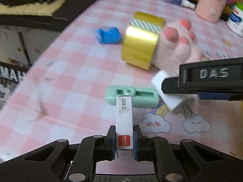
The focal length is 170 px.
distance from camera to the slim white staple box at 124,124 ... 5 in
